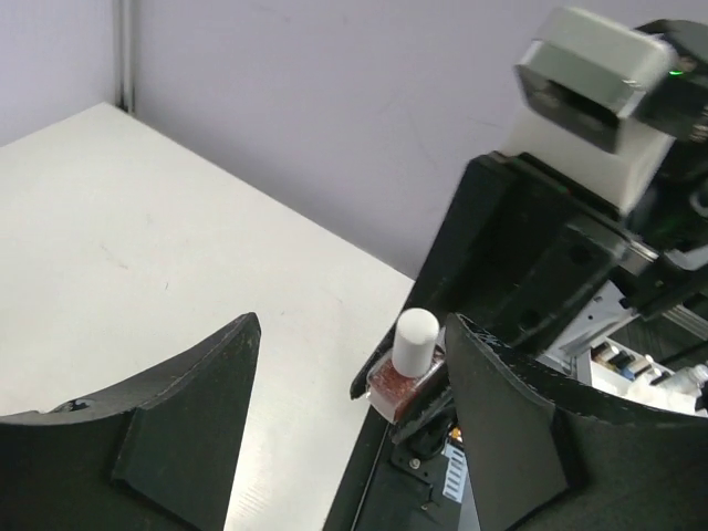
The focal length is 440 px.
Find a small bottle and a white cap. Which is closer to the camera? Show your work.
Small bottle: at (399, 375), depth: about 18.4 cm
White cap: at (416, 326), depth: about 16.4 cm
Depths: 16.4 < 18.4
Answer: white cap
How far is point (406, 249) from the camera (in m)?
0.869
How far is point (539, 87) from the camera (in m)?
0.157
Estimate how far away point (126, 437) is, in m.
0.063
